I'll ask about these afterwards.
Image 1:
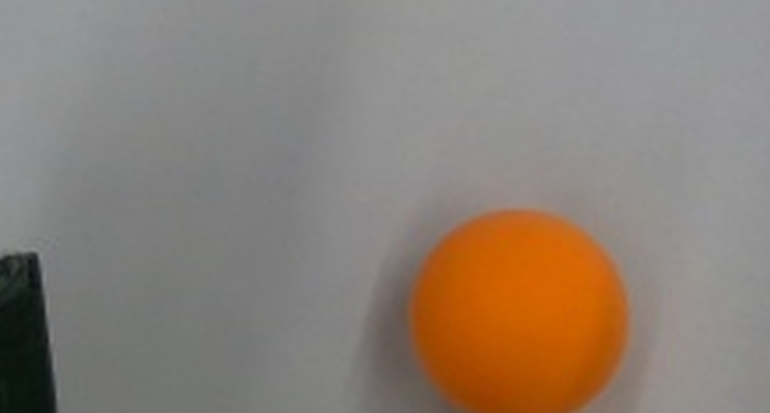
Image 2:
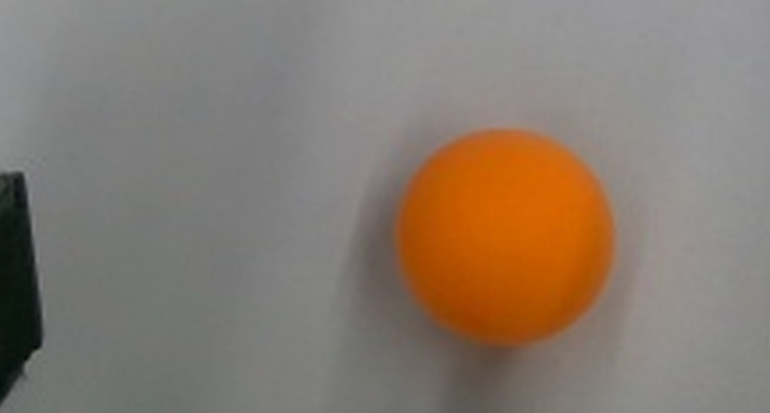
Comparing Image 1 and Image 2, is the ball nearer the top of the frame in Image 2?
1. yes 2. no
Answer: 1
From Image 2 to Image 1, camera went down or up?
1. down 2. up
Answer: 2
